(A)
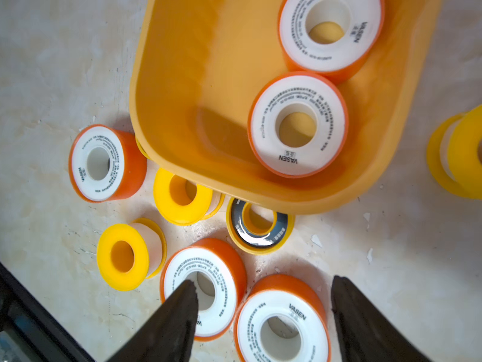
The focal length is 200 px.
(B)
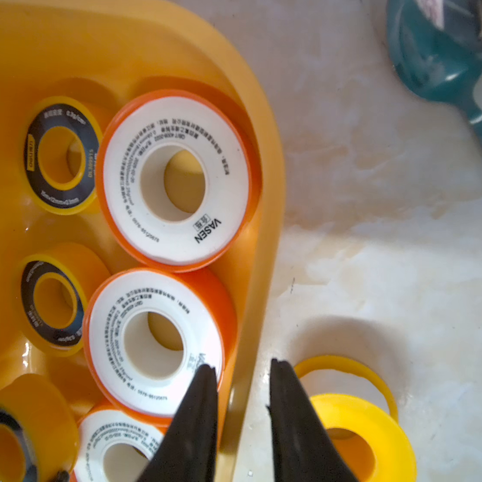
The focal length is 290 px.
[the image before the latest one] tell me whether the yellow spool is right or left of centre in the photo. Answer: left
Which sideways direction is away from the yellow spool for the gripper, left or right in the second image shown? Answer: right
